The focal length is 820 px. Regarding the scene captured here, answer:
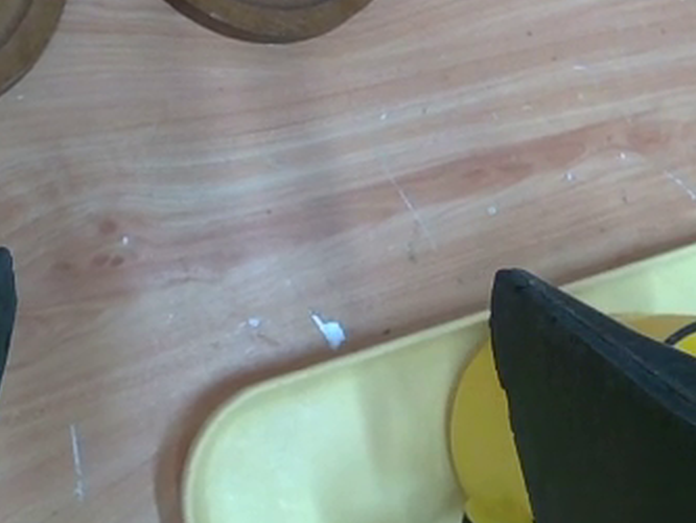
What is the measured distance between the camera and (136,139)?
260mm

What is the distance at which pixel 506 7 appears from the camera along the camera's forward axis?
12.79 inches

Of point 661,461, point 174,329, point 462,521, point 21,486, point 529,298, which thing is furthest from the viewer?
point 462,521

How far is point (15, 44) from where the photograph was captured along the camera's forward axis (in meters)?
0.236

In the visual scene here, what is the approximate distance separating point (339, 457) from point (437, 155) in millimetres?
114

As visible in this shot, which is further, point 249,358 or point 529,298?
point 249,358

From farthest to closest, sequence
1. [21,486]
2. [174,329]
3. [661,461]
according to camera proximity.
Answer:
[174,329]
[21,486]
[661,461]

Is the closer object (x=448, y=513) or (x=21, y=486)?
(x=21, y=486)

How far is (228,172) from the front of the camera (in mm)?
273

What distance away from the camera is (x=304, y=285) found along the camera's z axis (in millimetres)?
284

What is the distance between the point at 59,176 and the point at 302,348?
9.9 cm

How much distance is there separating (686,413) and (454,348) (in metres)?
0.218

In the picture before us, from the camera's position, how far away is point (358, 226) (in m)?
0.294

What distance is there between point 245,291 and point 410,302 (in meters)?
0.063

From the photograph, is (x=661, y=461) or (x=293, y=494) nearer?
(x=661, y=461)

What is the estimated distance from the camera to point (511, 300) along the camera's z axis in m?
0.143

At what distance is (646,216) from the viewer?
13.81 inches

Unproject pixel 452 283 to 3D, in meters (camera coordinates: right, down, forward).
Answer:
(0.038, 0.007, 0.310)

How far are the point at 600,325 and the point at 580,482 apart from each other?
0.021m

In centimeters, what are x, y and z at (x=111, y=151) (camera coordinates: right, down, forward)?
(-7.6, -3.5, 25.6)

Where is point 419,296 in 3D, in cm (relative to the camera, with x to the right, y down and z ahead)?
(2.5, 1.2, 30.4)

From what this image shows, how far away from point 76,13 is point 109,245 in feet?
0.251

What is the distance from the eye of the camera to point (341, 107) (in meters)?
0.292
